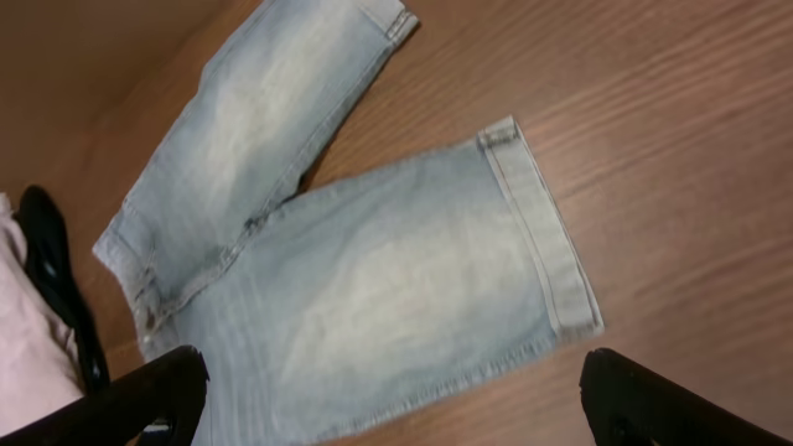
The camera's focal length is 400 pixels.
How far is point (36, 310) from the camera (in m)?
0.573
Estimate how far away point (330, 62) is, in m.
0.464
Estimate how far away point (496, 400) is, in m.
0.345
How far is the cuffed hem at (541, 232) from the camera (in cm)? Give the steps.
Real size ≈ 20.0 cm
Opposite edges: (497, 122), (584, 338)
Size in the image = √((584 − 497)² + (338 − 122)²) = 233 px
Depth = focal length × real size ÷ size in the image = 400 × 20.0 ÷ 233 = 34.3 cm
